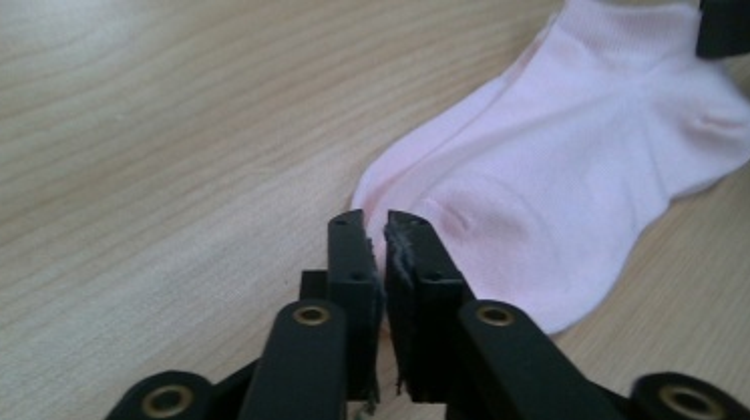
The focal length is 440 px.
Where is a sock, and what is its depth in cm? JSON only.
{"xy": [618, 125], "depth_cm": 17.0}
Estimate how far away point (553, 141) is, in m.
0.149
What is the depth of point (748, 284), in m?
0.171
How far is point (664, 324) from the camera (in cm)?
15.2
